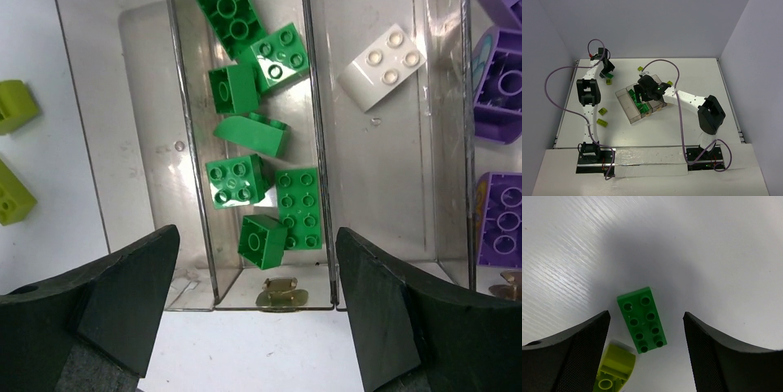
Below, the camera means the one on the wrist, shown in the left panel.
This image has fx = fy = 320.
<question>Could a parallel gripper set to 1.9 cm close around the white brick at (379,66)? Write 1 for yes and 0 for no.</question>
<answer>0</answer>
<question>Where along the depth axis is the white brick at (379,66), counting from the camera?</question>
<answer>0.206 m</answer>
